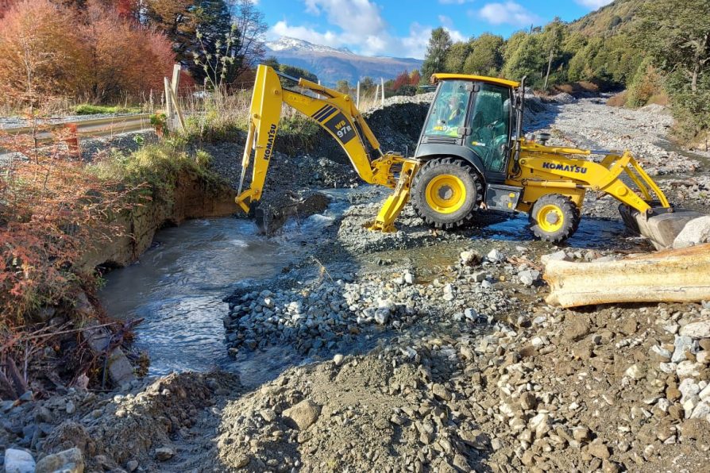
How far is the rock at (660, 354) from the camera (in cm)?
335.2
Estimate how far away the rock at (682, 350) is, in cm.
330.5
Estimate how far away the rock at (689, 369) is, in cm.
310.2
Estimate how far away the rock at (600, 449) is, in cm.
273.6
